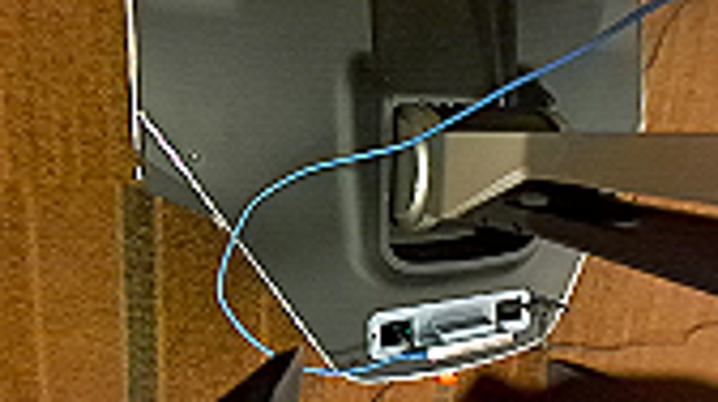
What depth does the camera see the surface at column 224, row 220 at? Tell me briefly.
37 centimeters.
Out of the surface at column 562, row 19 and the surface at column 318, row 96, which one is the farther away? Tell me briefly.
It would be the surface at column 562, row 19.
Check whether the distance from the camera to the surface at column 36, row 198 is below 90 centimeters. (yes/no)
Yes.
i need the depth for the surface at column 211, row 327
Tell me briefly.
70 centimeters from the camera.
